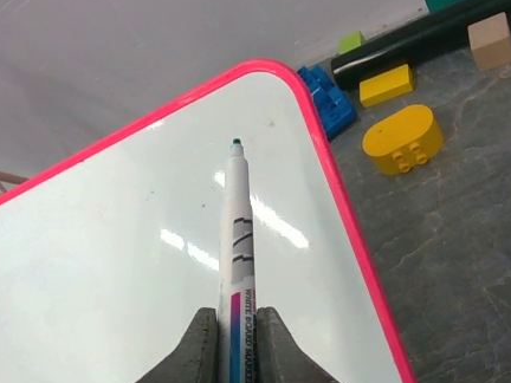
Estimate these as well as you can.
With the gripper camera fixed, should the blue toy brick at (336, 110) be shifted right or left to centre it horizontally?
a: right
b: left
b
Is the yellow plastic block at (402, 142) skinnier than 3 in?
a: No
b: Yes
b
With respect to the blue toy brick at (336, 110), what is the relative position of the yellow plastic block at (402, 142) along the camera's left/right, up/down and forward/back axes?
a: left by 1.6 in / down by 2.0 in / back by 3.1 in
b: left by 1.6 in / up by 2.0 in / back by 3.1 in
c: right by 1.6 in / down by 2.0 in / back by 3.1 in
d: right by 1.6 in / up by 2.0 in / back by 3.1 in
c
